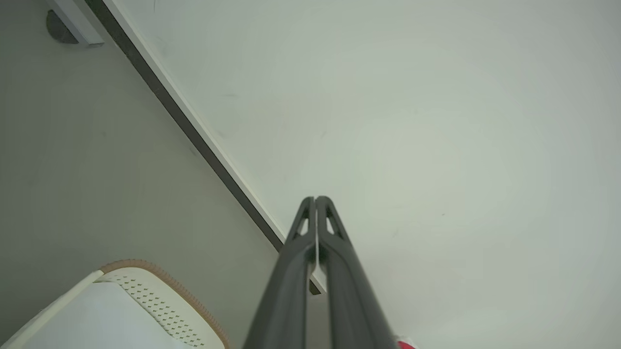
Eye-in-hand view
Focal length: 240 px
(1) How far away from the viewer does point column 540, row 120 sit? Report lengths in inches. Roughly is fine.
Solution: Approx. 22 inches
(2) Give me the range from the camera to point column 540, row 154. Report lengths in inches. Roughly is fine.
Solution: Approx. 24 inches
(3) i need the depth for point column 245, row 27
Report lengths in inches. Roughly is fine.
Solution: Approx. 21 inches
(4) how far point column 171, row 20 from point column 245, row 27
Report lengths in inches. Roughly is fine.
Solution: Approx. 7 inches
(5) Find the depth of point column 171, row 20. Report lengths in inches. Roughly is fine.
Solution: Approx. 22 inches
